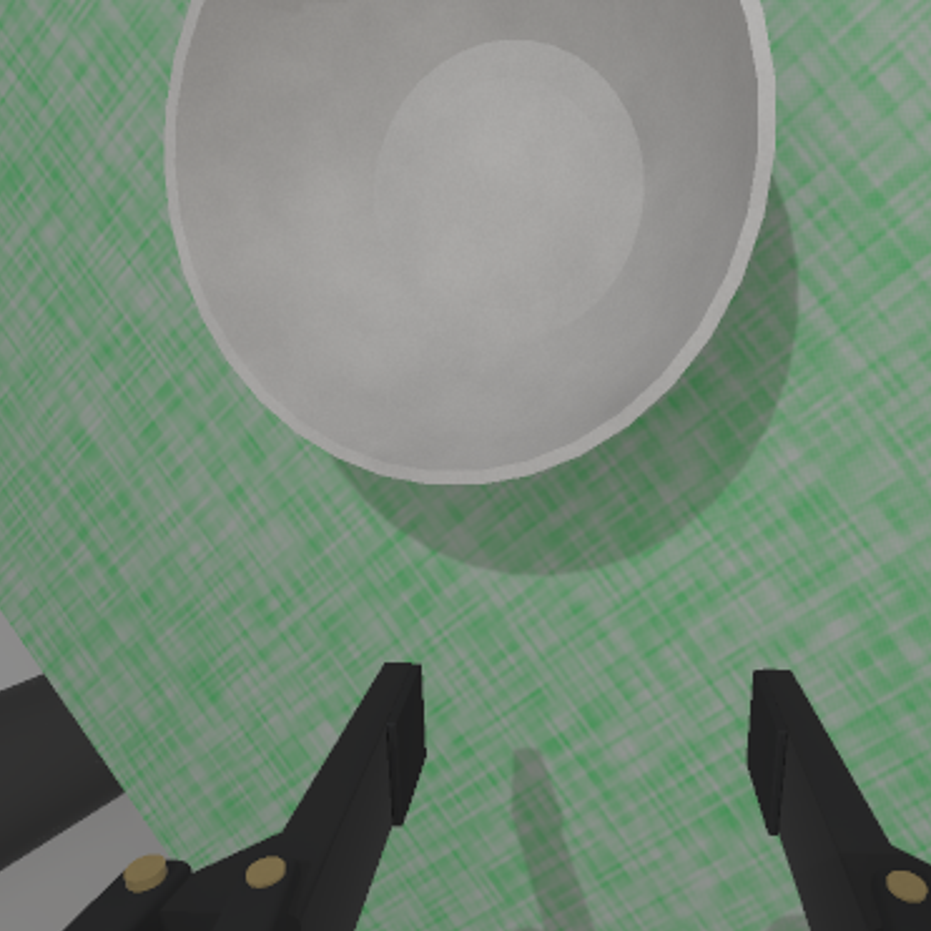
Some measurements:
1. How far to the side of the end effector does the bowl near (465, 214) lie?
0.031 m left.
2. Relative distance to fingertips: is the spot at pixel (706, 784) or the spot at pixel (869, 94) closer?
The spot at pixel (706, 784).
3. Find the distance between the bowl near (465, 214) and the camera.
0.194 m.
